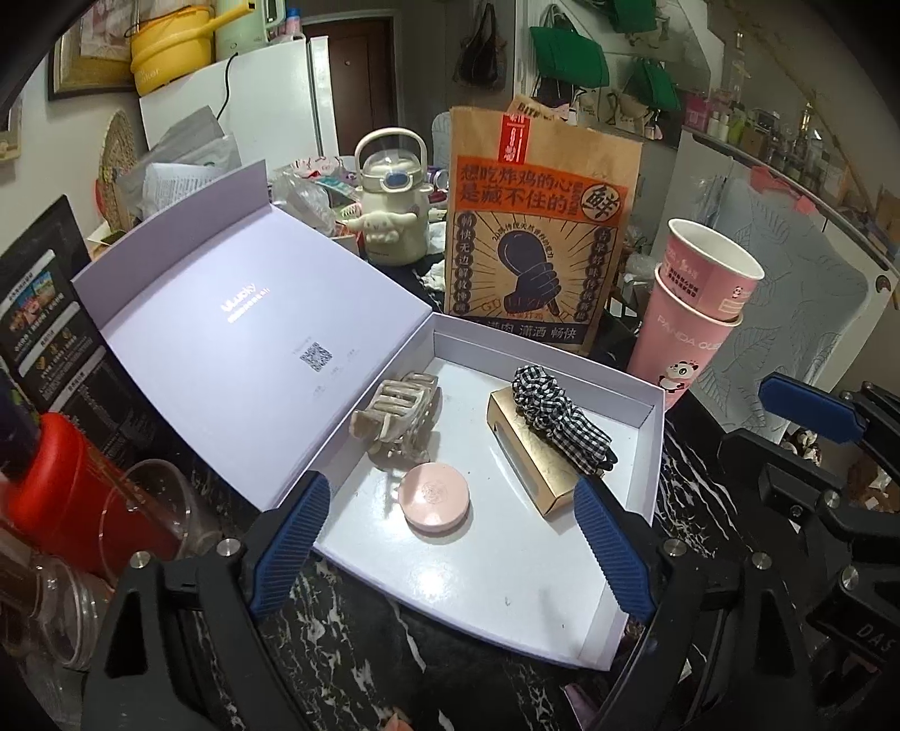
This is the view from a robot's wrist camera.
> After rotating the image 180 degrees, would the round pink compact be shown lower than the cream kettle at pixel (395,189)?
no
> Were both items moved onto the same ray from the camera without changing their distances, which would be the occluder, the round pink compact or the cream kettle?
the round pink compact
